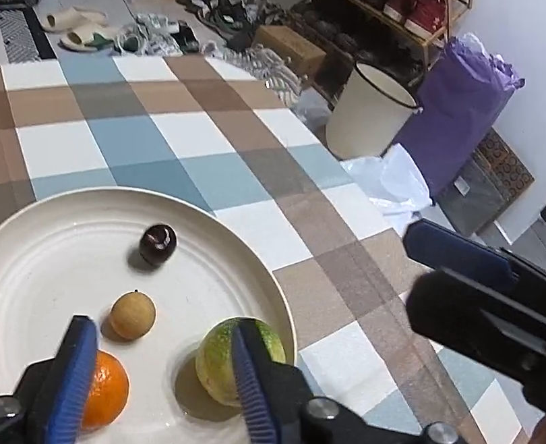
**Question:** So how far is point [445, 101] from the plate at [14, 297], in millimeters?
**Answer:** About 1612 mm apart.

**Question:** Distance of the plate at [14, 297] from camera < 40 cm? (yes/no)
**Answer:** yes

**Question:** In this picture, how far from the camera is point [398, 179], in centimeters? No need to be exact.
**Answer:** About 161 cm.

